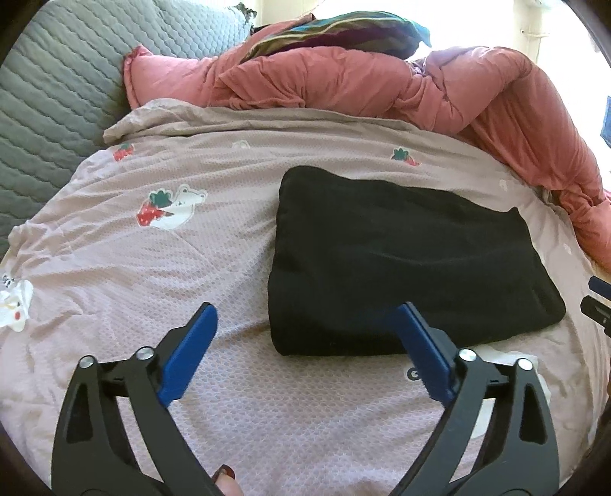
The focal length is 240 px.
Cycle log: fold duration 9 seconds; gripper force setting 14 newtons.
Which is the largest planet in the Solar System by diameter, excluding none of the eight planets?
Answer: Jupiter
What's the camera depth reading for the spot at pixel (400, 114) in m? Number only.
Answer: 0.479
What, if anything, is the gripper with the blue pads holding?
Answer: Nothing
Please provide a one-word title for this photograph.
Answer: Bedding
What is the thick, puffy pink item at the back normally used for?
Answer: Keeping warm in bed
Quick sanity check: the folded black garment seen at (401, 263) more than 0.4 m out from the camera? Yes or no?
Answer: No
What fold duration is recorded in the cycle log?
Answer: 9 seconds
